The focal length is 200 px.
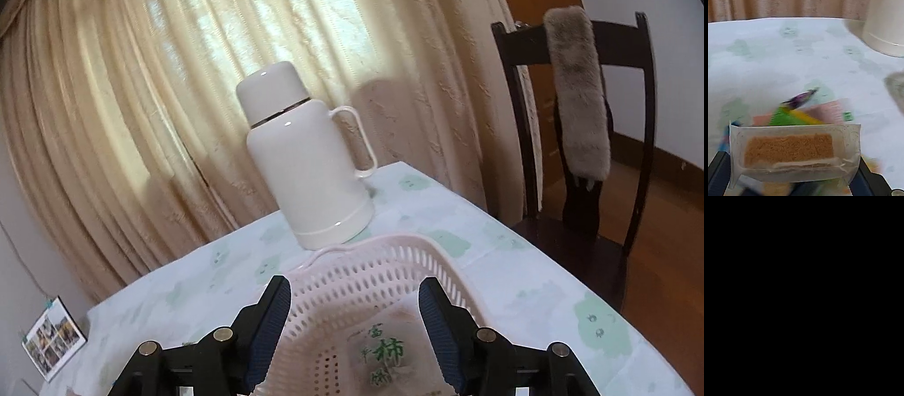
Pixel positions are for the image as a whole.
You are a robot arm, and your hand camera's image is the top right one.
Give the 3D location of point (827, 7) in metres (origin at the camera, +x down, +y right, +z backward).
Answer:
(-0.448, 0.115, -0.943)

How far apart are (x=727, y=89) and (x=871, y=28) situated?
325 mm

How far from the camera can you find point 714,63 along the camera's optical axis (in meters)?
0.334

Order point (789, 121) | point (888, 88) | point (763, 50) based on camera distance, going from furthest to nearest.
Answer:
point (763, 50), point (888, 88), point (789, 121)

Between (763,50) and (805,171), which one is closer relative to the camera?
(805,171)

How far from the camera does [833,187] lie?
191 mm

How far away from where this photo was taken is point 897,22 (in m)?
0.375

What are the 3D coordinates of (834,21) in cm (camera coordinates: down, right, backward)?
(-19.5, 7.4, -49.0)

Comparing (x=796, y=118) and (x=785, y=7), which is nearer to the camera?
(x=796, y=118)

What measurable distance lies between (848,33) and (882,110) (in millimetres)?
256

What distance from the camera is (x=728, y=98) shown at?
273 millimetres

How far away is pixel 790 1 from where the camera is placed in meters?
0.871

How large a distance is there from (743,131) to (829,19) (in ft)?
1.456

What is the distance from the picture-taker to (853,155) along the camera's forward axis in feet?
0.326

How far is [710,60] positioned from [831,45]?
0.244m

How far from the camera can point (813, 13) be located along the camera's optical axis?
906 millimetres

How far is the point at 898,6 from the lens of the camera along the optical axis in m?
0.353
